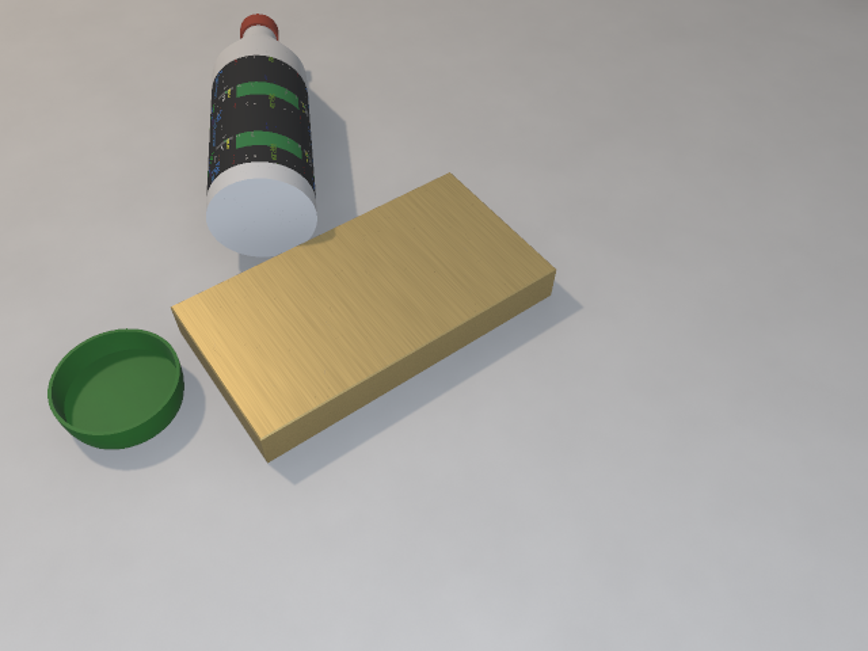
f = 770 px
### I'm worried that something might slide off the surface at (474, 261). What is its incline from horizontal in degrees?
About 0 degrees

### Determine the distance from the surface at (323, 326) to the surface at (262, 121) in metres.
About 0.147 m

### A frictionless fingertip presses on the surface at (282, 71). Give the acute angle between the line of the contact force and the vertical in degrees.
About 35 degrees

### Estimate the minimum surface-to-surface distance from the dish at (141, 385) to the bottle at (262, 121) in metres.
About 0.078 m

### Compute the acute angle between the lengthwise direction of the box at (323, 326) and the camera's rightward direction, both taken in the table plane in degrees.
About 36 degrees

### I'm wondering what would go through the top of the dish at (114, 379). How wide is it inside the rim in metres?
About 0.067 m

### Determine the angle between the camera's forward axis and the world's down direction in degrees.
About 38 degrees

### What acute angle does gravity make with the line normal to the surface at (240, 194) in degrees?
About 90 degrees

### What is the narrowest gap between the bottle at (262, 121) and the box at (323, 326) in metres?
About 0.009 m

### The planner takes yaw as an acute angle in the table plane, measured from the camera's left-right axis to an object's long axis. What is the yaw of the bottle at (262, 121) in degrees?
About 82 degrees

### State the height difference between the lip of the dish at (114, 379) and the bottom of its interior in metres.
About 0.016 m

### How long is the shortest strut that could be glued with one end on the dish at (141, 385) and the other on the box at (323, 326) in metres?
About 0.011 m

